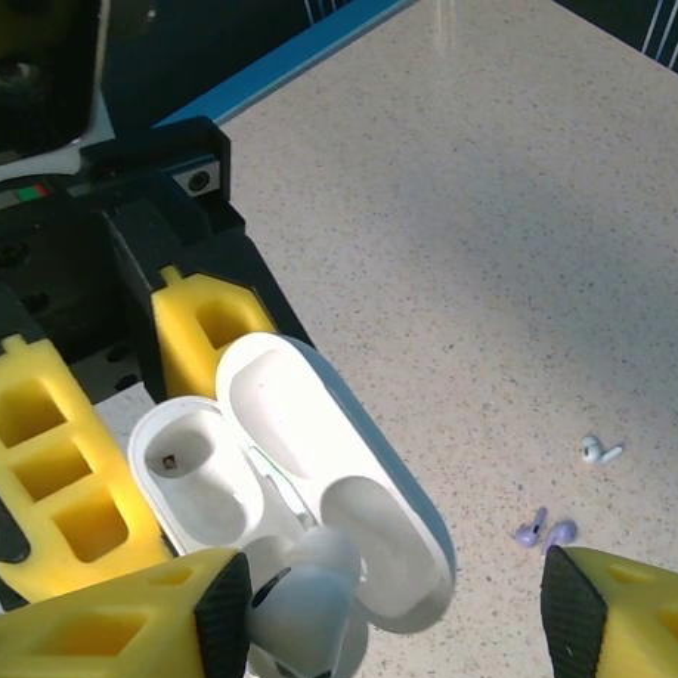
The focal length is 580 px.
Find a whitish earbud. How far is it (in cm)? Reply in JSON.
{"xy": [299, 613], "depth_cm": 8.7}
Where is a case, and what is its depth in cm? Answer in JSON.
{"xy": [265, 461], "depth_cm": 10.8}
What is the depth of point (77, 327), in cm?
13.8
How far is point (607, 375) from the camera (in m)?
0.490
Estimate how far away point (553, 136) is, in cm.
60.9
